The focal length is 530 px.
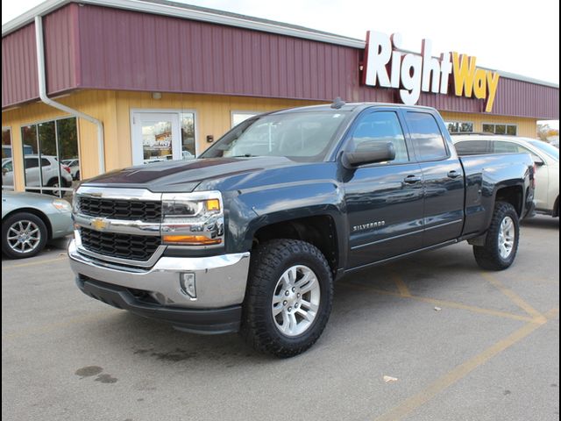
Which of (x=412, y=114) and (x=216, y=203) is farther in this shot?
(x=412, y=114)

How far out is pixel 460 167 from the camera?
5.78 m

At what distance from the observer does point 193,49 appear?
10453mm

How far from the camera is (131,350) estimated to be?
164 inches

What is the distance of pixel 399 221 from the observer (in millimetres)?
4918

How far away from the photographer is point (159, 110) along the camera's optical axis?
35.7 ft

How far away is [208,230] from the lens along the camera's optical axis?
3451mm

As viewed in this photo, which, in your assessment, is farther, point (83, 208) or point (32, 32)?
point (32, 32)

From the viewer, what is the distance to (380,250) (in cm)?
478

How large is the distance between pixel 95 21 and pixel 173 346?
7.12m

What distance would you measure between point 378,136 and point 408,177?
0.49 meters

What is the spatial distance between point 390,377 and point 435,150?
2818 millimetres

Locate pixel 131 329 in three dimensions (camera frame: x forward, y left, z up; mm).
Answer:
(4637, 1306, -1044)

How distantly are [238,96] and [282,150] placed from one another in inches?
285

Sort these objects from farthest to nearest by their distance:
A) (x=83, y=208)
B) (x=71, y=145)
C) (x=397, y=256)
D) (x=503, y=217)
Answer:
(x=71, y=145) → (x=503, y=217) → (x=397, y=256) → (x=83, y=208)

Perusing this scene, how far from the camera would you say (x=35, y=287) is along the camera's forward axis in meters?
6.16

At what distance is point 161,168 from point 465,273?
4.25 m

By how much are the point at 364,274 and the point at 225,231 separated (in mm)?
3526

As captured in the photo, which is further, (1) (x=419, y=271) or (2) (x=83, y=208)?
(1) (x=419, y=271)

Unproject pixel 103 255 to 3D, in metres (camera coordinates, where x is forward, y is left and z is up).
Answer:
(3.95, 1.32, -0.34)

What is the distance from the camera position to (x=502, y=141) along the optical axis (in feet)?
35.0

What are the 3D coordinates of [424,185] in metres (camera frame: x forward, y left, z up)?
(5.20, -1.42, 0.25)

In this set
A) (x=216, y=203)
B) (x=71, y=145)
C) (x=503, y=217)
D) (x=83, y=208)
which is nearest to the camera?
(x=216, y=203)
